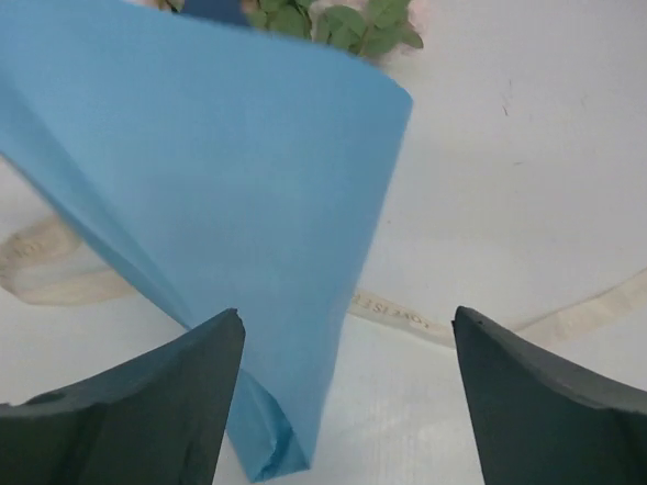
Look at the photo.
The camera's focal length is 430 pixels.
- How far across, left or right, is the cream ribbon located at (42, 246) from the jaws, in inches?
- 10.0 in left
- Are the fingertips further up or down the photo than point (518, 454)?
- up
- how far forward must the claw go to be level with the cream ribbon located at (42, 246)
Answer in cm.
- 15.5 cm
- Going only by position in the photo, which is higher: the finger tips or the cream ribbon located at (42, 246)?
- the cream ribbon located at (42, 246)
